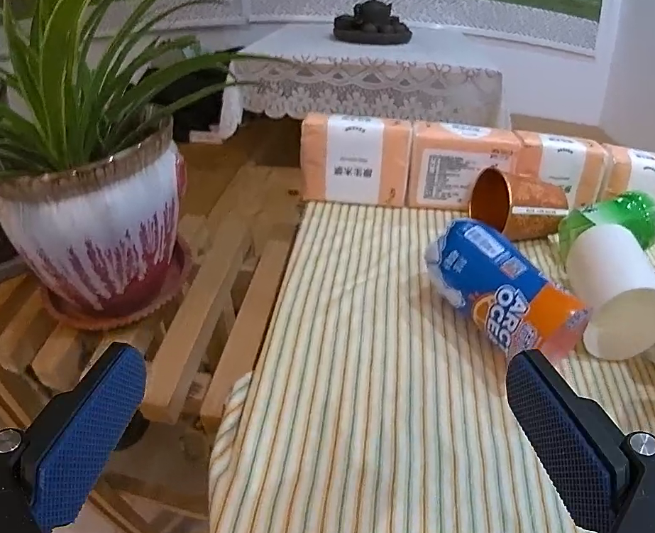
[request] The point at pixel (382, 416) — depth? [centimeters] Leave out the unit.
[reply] 26.4
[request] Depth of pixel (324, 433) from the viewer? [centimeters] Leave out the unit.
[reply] 25.4
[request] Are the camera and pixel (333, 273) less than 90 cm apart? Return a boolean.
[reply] true
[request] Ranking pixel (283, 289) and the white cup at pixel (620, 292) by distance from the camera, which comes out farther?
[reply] pixel (283, 289)
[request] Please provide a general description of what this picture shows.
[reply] The picture shows a gripper's two jaws before a striped cloth on which a blue and orange package, cups, a green bottle and a row of tissue packs are placed, with a potted plant on a wooden slatted surface to the left and a lace-covered table behind.
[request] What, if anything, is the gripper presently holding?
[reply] Nothing; it is empty.
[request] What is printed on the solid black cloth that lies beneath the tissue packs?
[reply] The cloth beneath the tissue packs is not solid black; it is pale with coloured stripes.
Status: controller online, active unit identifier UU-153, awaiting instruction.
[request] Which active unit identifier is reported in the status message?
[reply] The reported active unit identifier is UU-153.
